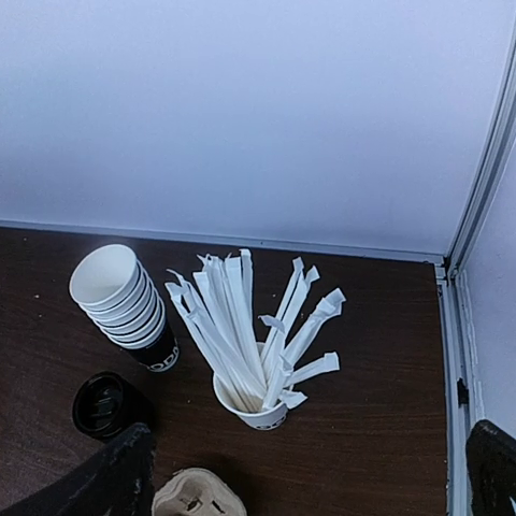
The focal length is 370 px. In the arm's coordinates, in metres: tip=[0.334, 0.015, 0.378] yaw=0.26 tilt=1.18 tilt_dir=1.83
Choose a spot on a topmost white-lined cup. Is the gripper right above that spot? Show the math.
Topmost white-lined cup: pixel (105, 274)
Where the gripper would land: below the picture
Error right in the picture ≈ -0.242 m
Error up in the picture ≈ 0.230 m
Picture right, in the arm's axes = (cos(yaw), sin(yaw)) = (cos(0.26), sin(0.26)) = (0.966, 0.257)
Picture up, in the arm's axes = (-sin(yaw), cos(yaw)) = (-0.257, 0.966)
Move = error right · picture right + error up · picture up = -0.242 · (0.966, 0.257) + 0.230 · (-0.257, 0.966) = (-0.293, 0.160) m
New position = tip + move = (0.334, 0.015) + (-0.293, 0.160) = (0.041, 0.175) m
Distance to move = √((-0.293)² + 0.160²) = 0.334 m
Lined up (within 0.02 m)? 0.334 ≥ 0.02, so no
